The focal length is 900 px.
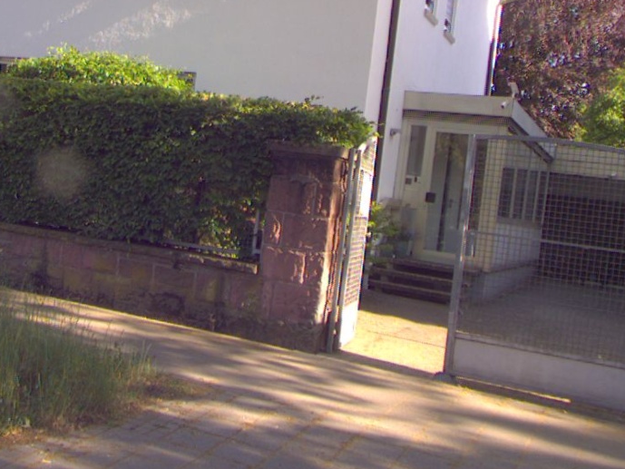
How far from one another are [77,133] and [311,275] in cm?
276

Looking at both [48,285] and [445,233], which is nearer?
[48,285]

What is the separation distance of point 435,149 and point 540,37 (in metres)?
33.1

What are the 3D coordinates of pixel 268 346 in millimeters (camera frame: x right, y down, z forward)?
(-415, 962, 8092)

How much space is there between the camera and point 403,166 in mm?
15131

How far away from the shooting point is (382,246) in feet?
40.7

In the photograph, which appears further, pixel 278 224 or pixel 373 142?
pixel 373 142

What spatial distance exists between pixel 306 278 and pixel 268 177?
3.09 ft

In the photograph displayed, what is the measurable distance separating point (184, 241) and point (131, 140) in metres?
1.11

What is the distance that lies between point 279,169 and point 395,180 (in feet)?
23.7

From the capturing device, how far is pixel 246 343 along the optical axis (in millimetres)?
8044

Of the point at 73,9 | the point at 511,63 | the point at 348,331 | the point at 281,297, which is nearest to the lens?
the point at 281,297

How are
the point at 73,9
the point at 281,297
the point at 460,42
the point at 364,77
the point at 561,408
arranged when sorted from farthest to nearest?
the point at 460,42 > the point at 73,9 > the point at 364,77 > the point at 281,297 > the point at 561,408

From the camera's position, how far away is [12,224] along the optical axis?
9.25 m

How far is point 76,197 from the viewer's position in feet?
30.1

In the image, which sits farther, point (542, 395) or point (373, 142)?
point (373, 142)

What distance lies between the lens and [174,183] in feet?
28.5

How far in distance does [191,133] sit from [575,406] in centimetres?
398

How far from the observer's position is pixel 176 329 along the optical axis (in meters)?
8.16

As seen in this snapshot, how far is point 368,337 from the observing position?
953cm

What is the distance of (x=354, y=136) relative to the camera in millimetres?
8421

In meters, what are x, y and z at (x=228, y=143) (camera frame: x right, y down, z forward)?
(-0.80, -0.82, 8.33)

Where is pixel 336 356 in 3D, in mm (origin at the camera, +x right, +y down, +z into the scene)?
(182, 1027, 8139)
